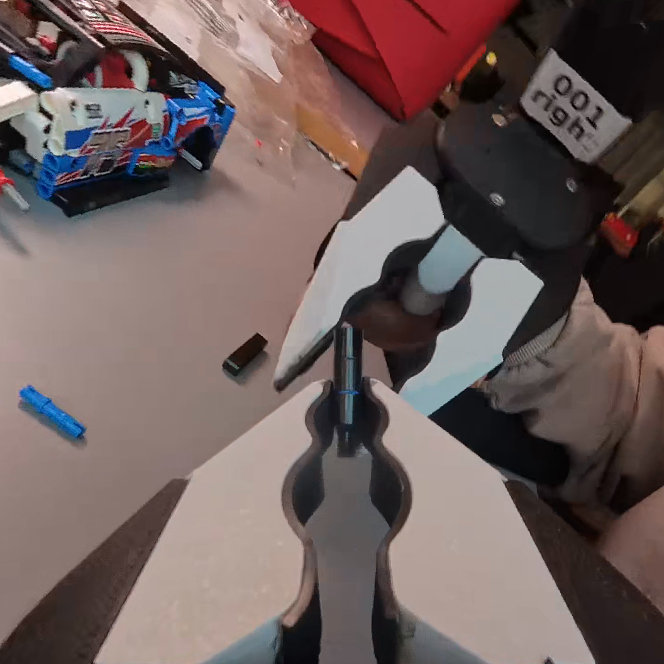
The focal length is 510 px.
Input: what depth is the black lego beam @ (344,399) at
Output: Roughly 13.2 centimeters
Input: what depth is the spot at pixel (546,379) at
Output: Roughly 32.5 centimeters
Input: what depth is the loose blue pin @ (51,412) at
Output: Roughly 17.8 centimeters
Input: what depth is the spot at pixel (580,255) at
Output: Roughly 21.6 centimeters
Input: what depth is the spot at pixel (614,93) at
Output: Roughly 19.7 centimeters
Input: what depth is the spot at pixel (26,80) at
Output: Roughly 26.3 centimeters
